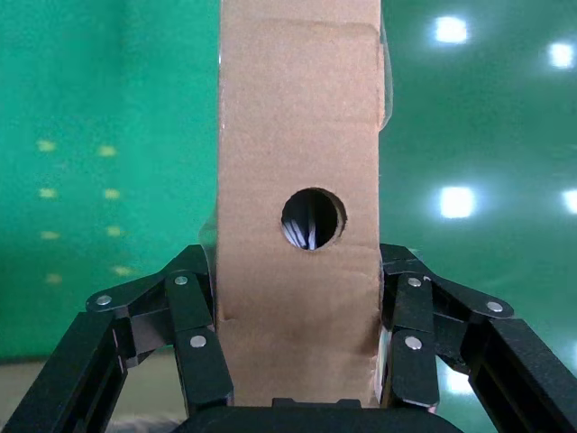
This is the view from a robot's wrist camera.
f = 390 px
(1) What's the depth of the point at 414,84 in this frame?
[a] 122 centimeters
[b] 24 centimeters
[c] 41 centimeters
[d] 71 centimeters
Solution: d
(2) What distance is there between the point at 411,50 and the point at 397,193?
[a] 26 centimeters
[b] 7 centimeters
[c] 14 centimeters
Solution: a
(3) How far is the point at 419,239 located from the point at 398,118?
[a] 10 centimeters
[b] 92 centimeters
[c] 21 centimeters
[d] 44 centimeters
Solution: c
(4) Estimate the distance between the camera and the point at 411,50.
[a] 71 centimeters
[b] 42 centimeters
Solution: a
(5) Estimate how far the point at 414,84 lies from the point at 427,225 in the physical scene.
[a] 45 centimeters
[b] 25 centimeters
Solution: b
